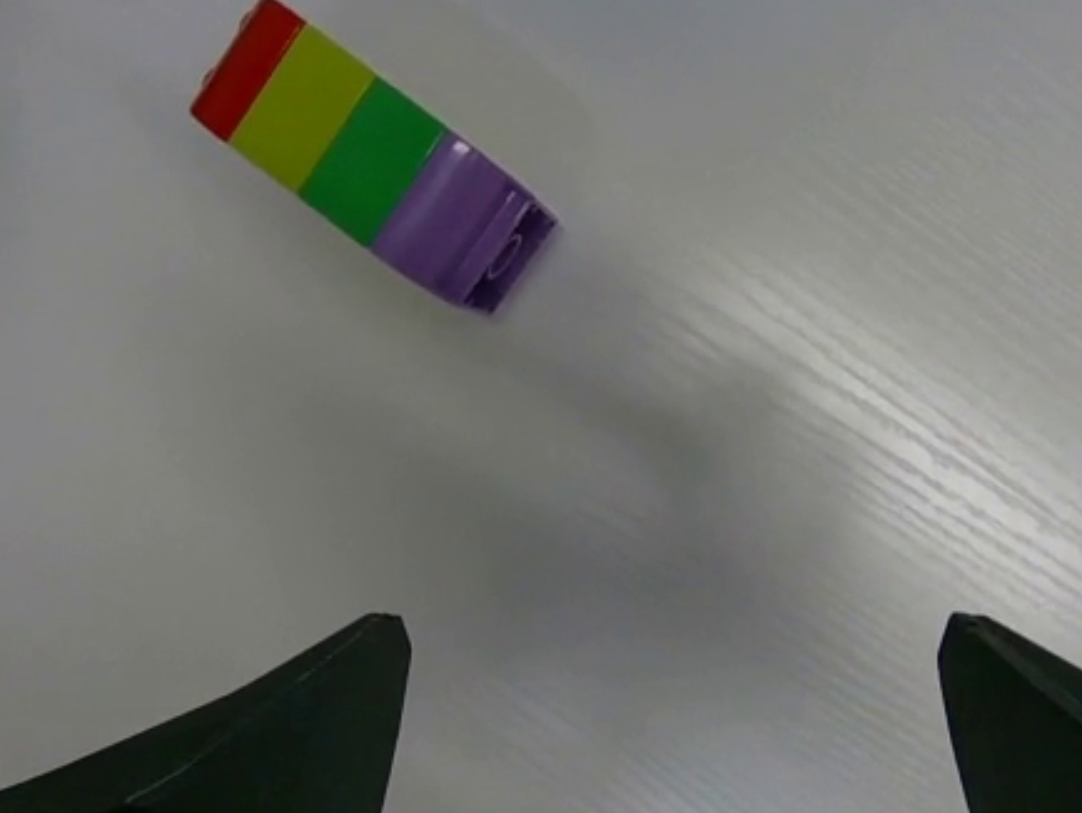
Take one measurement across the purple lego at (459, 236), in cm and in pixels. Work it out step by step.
True span ≈ 3.1 cm
Edges: (424, 286), (506, 172)
Span in the image = √((506 − 424)² + (286 − 172)²) = 140 px
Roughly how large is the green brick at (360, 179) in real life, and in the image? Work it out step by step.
True span ≈ 3.0 cm
Edges: (333, 221), (412, 103)
Span in the image = √((412 − 333)² + (221 − 103)²) = 142 px
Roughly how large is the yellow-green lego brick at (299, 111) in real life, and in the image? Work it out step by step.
True span ≈ 3.0 cm
Edges: (262, 167), (341, 49)
Span in the image = √((341 − 262)² + (167 − 49)²) = 142 px
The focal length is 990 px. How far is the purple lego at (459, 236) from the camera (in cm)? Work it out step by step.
Distance from the camera = focal length × true span ÷ span in the image = 990 × 3.1 ÷ 140 = 21.9 cm
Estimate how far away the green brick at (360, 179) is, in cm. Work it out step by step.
Distance from the camera = focal length × true span ÷ span in the image = 990 × 3.0 ÷ 142 = 20.9 cm
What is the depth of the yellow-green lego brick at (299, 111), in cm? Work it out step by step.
Distance from the camera = focal length × true span ÷ span in the image = 990 × 3.0 ÷ 142 = 20.9 cm
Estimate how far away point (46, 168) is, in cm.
27.6
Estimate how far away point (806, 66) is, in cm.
26.1
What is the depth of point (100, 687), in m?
0.291
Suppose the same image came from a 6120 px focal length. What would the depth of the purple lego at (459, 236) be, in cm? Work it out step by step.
Distance from the camera = focal length × true span ÷ span in the image = 6120 × 3.1 ÷ 140 = 135.5 cm
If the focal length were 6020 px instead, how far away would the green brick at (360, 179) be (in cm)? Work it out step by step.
Distance from the camera = focal length × true span ÷ span in the image = 6020 × 3.0 ÷ 142 = 127.2 cm
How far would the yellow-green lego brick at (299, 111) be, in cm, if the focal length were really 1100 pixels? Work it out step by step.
Distance from the camera = focal length × true span ÷ span in the image = 1100 × 3.0 ÷ 142 = 23.2 cm
